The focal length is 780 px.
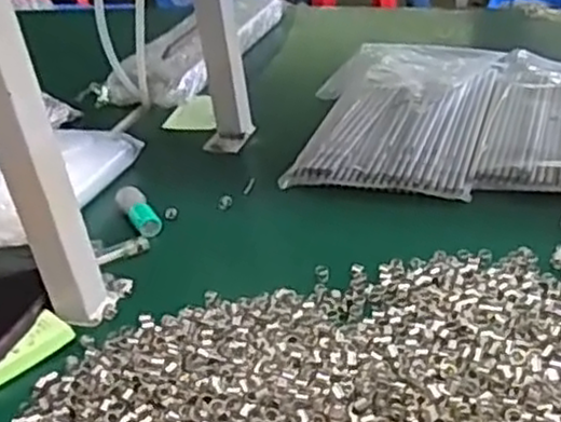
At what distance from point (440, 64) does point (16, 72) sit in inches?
22.14

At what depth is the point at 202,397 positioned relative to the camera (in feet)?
1.624

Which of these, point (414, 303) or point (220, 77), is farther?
point (220, 77)

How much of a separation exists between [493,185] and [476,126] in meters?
0.114

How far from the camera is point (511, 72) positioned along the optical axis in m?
0.922

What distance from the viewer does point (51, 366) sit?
0.575 metres

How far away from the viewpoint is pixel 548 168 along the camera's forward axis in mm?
715

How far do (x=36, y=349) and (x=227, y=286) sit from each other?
0.161 m

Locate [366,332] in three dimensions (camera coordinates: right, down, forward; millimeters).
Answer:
(61, 87, 548)

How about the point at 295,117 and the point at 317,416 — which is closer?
the point at 317,416

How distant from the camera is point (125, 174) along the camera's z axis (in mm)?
849

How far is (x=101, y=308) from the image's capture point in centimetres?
62.7

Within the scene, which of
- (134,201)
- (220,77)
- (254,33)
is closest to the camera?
(134,201)

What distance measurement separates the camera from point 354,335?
21.56 inches

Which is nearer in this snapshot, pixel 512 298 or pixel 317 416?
pixel 317 416

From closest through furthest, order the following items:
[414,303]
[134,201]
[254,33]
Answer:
[414,303] → [134,201] → [254,33]

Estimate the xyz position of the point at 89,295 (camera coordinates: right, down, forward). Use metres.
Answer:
(-0.146, 0.065, 0.614)

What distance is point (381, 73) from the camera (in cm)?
93.6

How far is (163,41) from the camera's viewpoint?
109.6 cm

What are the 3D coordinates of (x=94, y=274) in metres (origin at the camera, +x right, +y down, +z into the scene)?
(-0.143, 0.050, 0.619)

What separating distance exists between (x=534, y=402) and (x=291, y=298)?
0.211m

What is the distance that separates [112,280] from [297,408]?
24.0cm

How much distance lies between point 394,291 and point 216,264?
177 mm
